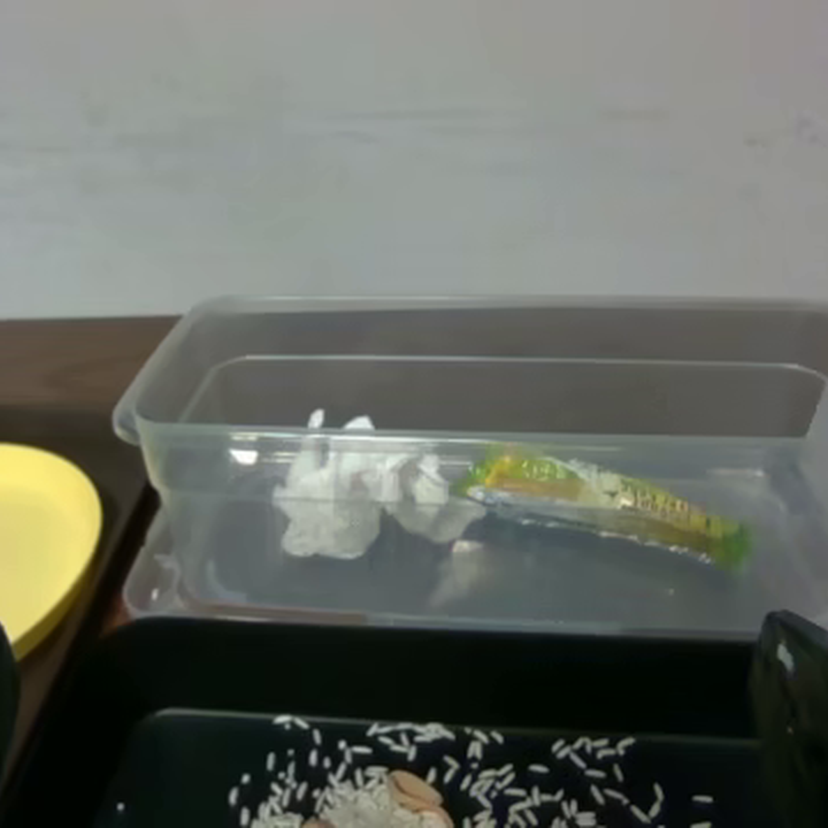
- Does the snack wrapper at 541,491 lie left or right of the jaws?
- Right.
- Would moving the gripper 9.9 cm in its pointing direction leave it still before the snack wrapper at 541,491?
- Yes.
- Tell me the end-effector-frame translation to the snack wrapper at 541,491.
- 6.4 cm right, 7.4 cm down, 17.3 cm forward.
